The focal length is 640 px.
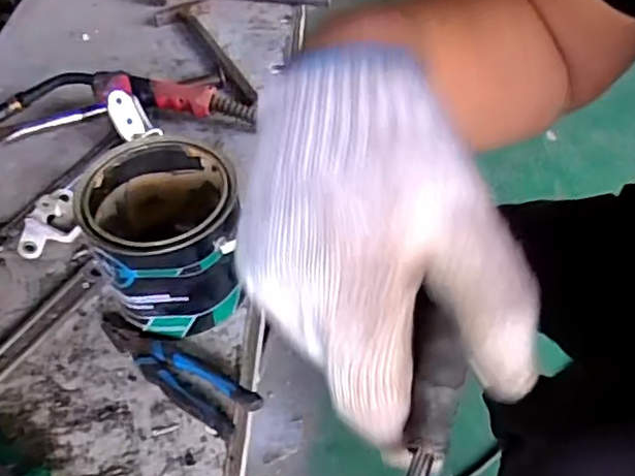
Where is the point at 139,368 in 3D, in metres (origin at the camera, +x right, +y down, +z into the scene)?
(-0.183, 0.135, 0.669)

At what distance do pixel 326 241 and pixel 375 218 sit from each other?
0.056 feet

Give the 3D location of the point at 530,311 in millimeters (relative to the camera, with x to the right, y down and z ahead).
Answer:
(71, 25, 214)

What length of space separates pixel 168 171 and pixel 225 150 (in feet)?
0.645

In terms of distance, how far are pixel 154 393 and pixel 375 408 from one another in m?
0.492

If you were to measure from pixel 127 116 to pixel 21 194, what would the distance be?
0.173 m

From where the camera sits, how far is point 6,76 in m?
1.005

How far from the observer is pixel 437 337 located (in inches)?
8.98

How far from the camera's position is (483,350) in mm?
217

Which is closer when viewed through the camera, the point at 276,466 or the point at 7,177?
the point at 7,177

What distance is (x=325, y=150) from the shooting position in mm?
216

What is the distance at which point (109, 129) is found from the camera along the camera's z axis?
90.5cm

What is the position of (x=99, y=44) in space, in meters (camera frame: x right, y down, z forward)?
(-0.362, -0.322, 1.074)

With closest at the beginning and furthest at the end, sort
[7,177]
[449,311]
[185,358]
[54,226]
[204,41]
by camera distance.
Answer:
[449,311] < [185,358] < [54,226] < [7,177] < [204,41]

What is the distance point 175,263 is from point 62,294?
0.201m

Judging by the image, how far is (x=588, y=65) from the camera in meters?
0.370

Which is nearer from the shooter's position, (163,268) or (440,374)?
(440,374)

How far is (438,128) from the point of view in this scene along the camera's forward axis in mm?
218

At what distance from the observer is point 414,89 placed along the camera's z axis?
220 millimetres

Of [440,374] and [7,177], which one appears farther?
[7,177]

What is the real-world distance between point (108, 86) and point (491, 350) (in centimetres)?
80.6

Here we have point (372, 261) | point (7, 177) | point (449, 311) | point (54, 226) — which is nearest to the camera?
point (372, 261)

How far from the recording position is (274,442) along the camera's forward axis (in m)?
1.157
